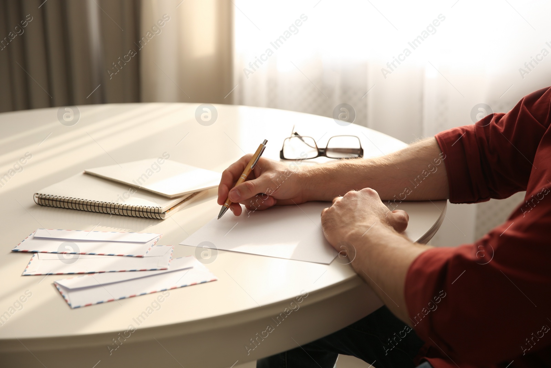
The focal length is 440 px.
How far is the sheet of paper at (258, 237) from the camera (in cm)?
75.0
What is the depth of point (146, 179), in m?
0.948
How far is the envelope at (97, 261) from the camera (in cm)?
65.4
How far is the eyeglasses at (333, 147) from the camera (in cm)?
114.9
